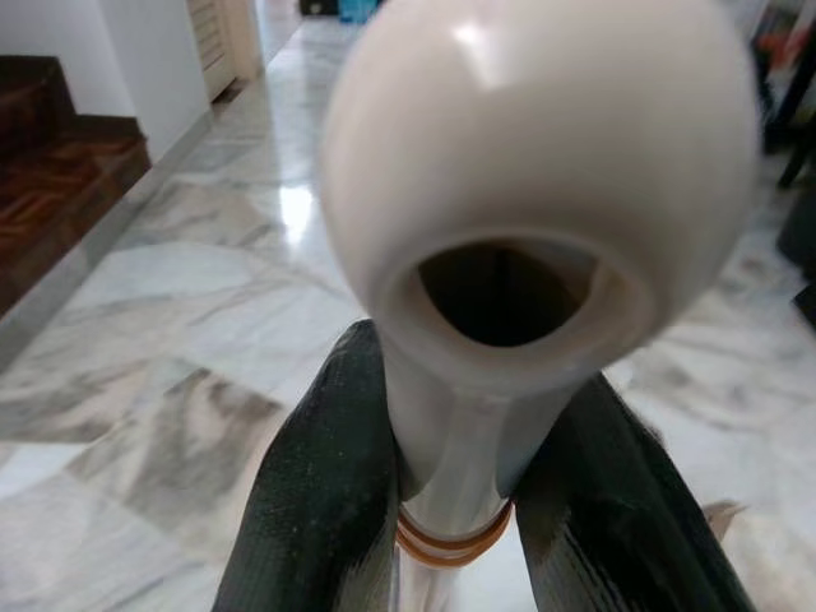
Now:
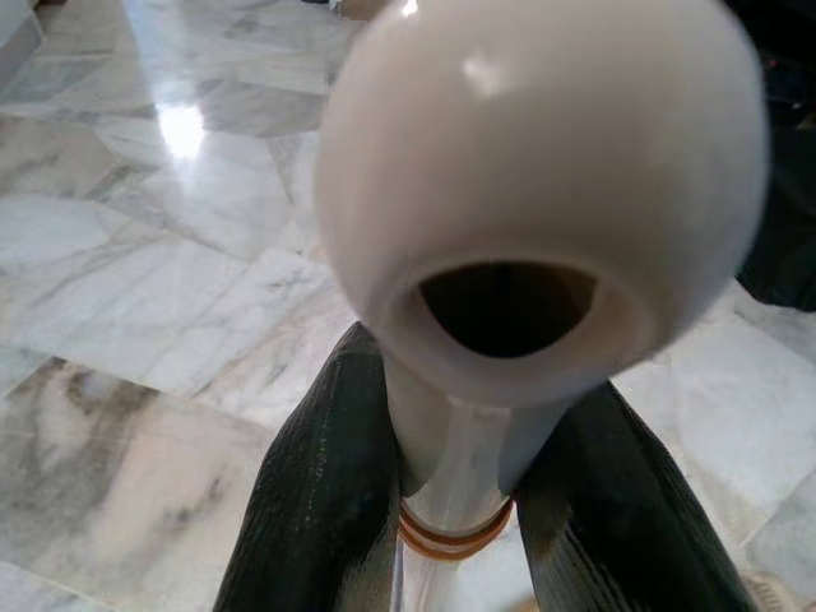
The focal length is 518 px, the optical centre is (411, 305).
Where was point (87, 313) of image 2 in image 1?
[229, 336]
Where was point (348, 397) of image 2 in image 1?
on the gripper
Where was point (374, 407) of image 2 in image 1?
on the gripper
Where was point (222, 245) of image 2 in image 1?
[343, 292]
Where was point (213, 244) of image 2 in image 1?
[335, 290]
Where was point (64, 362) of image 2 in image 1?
[209, 373]
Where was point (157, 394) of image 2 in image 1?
[279, 408]
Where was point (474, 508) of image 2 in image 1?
on the gripper
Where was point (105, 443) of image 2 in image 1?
[236, 441]
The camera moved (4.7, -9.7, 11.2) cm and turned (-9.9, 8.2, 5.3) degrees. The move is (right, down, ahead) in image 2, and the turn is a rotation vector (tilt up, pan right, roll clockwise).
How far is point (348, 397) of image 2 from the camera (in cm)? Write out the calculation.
Same point in image 1: it moves with the camera, so can't triangulate
Depth ≈ 6.9 cm
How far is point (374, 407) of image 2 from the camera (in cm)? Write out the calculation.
Same point in image 1: it moves with the camera, so can't triangulate
Depth ≈ 6.7 cm
